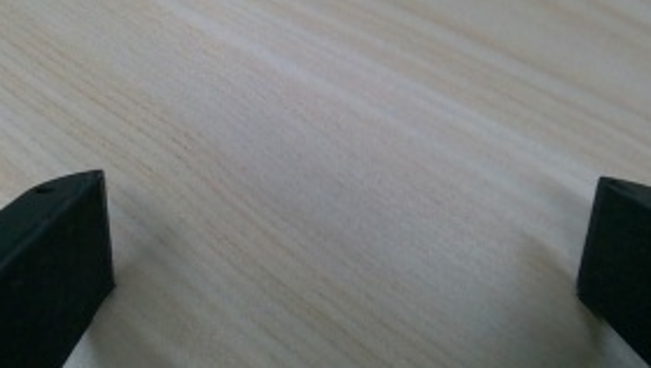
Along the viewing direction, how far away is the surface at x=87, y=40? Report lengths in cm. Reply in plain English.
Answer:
It's roughly 11.9 centimeters from the lens.
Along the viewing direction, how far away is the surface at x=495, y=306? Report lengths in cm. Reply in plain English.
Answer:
It's roughly 9.9 centimeters from the lens.
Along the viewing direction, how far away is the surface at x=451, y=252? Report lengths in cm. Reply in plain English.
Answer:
It's roughly 10.3 centimeters from the lens.
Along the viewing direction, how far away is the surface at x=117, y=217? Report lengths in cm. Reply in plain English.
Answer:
It's roughly 10.1 centimeters from the lens.
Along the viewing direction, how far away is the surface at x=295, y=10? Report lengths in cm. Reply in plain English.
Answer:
It's roughly 12.7 centimeters from the lens.
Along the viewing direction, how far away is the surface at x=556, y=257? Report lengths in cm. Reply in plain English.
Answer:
It's roughly 10.4 centimeters from the lens.
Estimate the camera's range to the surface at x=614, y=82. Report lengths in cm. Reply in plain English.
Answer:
Estimated at 12.4 centimeters.
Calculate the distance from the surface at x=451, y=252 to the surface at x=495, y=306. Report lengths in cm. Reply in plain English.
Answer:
It's about 1.3 centimeters.
